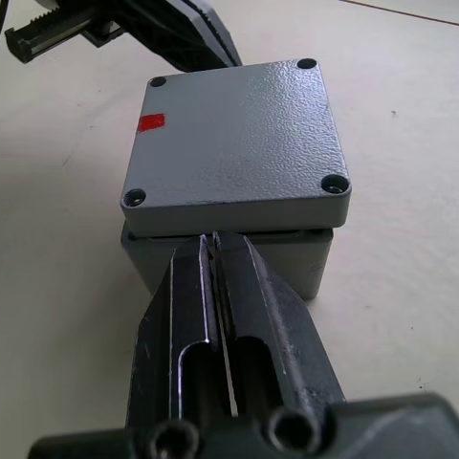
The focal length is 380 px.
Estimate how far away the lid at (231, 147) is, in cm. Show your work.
True size ≈ 6.6 cm
Edges: (132, 153), (338, 142)
Apparent size = sqrt((338 - 132)^2 + (153 - 142)^2) = 206 px
Distance = focal length * true size / apparent size = 380 * 6.6 / 206 = 12.2 cm
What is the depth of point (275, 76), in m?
0.139
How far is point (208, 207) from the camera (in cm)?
10.9
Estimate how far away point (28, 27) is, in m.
0.169
